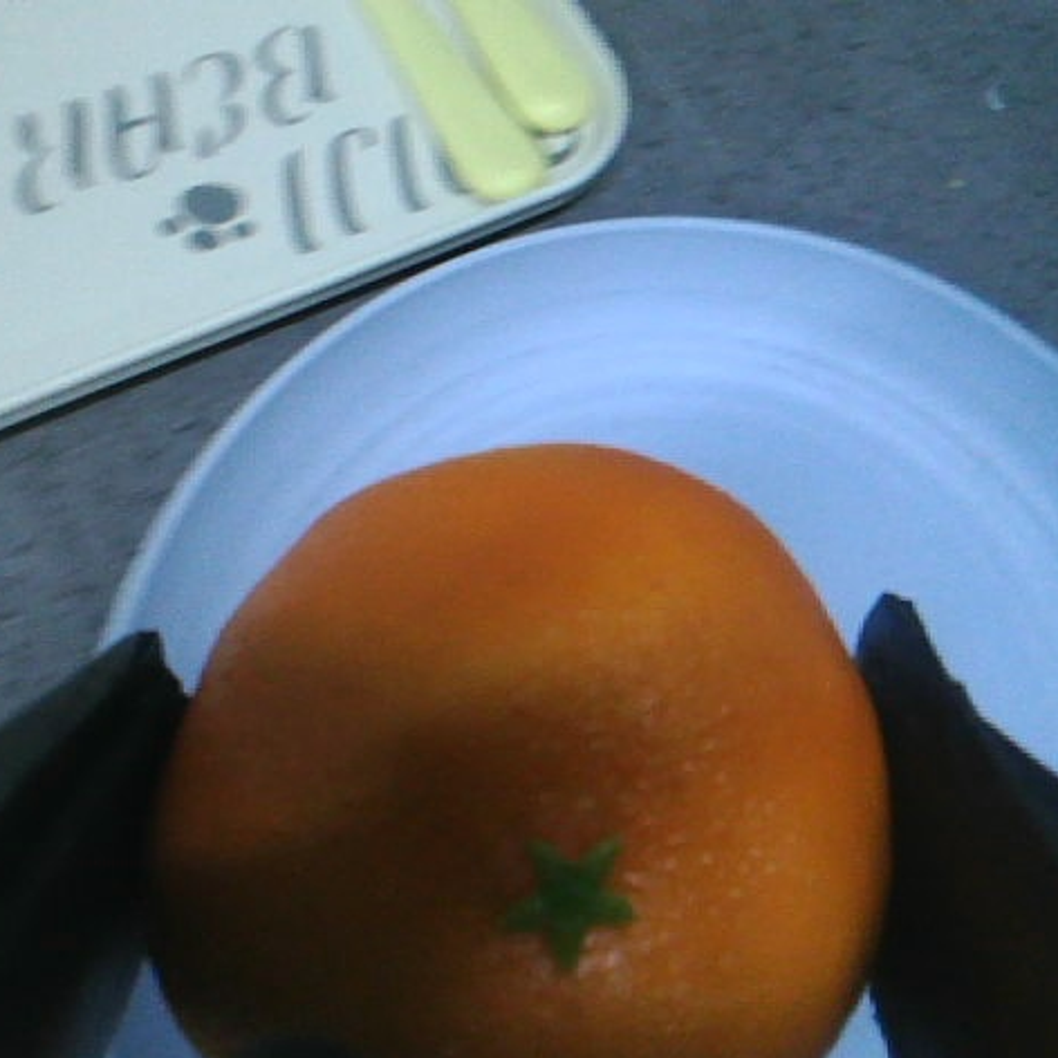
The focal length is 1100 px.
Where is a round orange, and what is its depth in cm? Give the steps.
Location: (554, 644)
Edge pixels: (173, 759), (882, 759)
Size in the image = 882 - 173 = 709 px
True size: about 6.2 cm
Depth = focal length * true size / size in the image = 1100 * 6.2 / 709 = 9.6 cm
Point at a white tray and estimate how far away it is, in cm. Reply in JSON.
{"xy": [32, 155], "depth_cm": 26.8}
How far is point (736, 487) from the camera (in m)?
0.250
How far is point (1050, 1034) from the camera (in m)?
0.076
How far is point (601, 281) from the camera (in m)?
0.248
